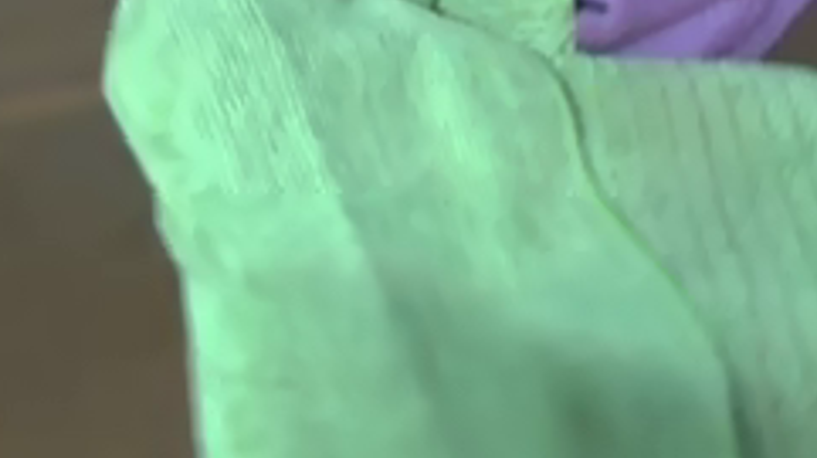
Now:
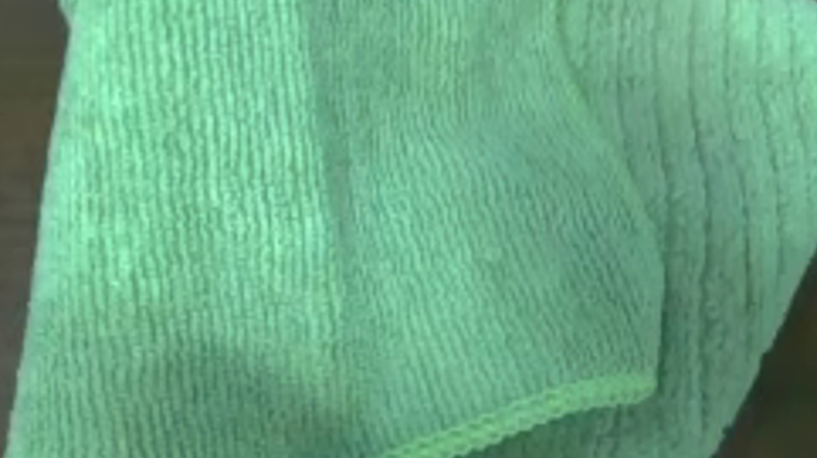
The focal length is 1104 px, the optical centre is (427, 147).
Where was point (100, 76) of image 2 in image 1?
[219, 341]
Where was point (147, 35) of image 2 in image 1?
[244, 301]
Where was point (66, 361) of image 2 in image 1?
out of view
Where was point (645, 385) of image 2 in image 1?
out of view
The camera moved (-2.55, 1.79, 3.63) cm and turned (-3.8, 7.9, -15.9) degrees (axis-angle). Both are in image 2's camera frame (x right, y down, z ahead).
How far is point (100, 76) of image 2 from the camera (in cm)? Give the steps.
In image 1: (219, 341)
Lens distortion: small
Without the rotation = (219, 341) rotated by (3.8, -7.9, 15.9) degrees = (23, 186)
Shift in y = 186 - 76 = 110 px
Pixels from centre = 186 - 147 = 39 px
Depth = (focal length * move down - pixels from centre * move ahead) / shift = (1104 * 1.79 - 39 * 3.63) / 110 = (1976.16 - 141.57) / 110 = 1834.59 / 110 = 16.7 cm
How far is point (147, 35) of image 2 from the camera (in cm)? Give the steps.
In image 1: (244, 301)
Lens distortion: small
Without the rotation = (244, 301) rotated by (3.8, -7.9, 15.9) degrees = (60, 153)
Shift in y = 153 - 35 = 118 px
Pixels from centre = 153 - 147 = 6 px
Depth = (focal length * move down - pixels from centre * move ahead) / shift = (1104 * 1.79 - 6 * 3.63) / 118 = (1976.16 - 21.78) / 118 = 1954.38 / 118 = 16.6 cm
